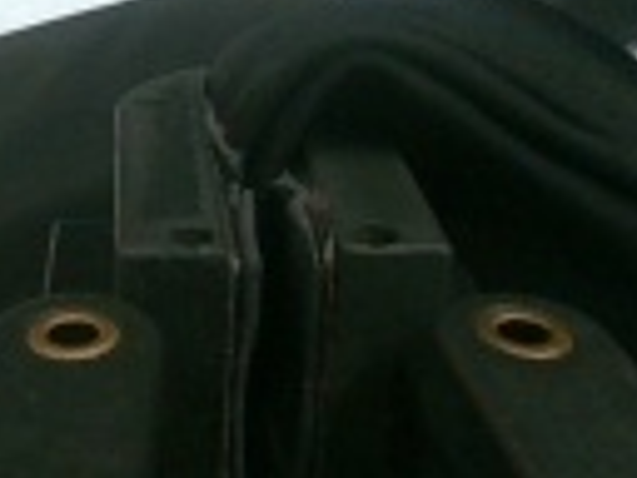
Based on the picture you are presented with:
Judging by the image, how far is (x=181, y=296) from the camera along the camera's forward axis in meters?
0.08

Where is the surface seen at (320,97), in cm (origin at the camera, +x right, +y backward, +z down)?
(0.0, -10.1, -1.3)

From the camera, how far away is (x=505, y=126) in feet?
0.34

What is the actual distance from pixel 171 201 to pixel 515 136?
36mm

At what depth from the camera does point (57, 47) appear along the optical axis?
25.3cm

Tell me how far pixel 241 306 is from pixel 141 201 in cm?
1.2

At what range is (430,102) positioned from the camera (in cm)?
10.3

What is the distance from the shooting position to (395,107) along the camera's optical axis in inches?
4.04

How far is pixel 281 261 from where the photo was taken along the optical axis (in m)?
0.09

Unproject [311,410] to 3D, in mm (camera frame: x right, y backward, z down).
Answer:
(-1, -82, 13)

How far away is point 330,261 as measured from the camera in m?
0.08

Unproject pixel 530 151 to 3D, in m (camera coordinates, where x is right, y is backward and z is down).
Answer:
(0.019, -0.105, -0.008)

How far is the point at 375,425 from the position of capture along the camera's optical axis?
0.271 feet

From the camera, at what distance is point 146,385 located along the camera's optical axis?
68 millimetres
